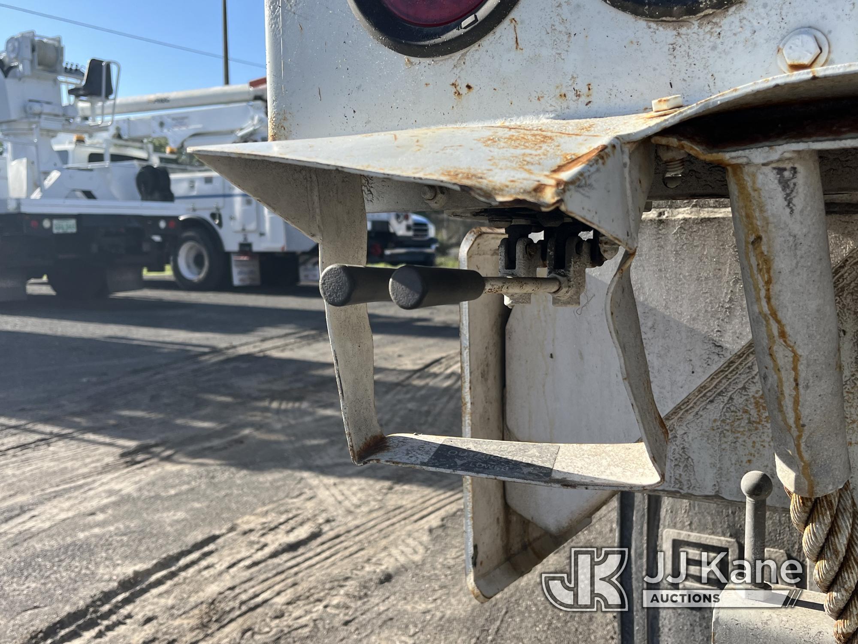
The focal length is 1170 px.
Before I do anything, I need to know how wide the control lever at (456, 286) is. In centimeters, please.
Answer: 2.8
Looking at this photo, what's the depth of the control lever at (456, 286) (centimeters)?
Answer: 98.1
